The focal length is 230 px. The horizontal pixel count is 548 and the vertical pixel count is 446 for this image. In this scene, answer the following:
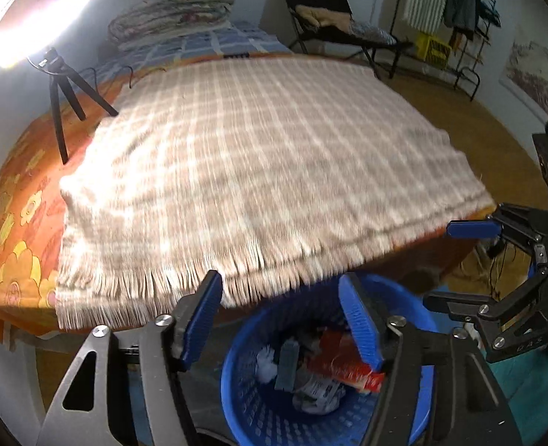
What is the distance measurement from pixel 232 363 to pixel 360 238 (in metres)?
0.166

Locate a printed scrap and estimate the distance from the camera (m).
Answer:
[317, 389], 0.299 m

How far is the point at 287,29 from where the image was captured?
1.309 meters

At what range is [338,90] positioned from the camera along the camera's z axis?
1.266ft

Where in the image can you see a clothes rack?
[464,23]

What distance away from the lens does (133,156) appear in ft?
0.785

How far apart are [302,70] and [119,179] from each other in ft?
1.429

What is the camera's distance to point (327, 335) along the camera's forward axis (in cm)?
31.9

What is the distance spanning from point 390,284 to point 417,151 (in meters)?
0.210

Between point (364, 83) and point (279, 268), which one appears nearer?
point (279, 268)

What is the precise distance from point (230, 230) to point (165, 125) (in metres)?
0.201

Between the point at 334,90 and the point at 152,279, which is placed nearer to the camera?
the point at 152,279

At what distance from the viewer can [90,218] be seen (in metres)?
0.171

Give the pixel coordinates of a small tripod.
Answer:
(56, 102)

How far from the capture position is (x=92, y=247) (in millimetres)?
172

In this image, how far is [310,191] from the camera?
0.744 ft

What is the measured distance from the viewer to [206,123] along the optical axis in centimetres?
28.0

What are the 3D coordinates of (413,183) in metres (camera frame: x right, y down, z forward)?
(0.180, -0.050, 0.253)

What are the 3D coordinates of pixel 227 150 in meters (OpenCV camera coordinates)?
(-0.054, -0.082, 0.249)

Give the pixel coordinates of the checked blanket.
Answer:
(249,160)

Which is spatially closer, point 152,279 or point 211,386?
point 152,279

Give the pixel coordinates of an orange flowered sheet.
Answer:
[22, 220]
